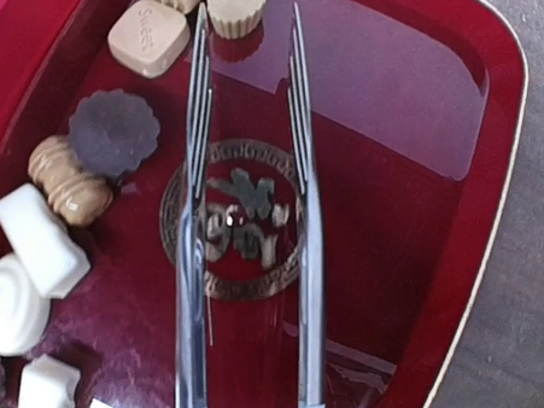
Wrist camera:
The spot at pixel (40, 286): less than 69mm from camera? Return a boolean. False
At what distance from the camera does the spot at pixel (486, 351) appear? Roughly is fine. About 14cm
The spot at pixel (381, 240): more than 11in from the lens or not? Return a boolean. False
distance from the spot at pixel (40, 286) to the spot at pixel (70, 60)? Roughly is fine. About 8cm
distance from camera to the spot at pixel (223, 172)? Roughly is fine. About 14cm
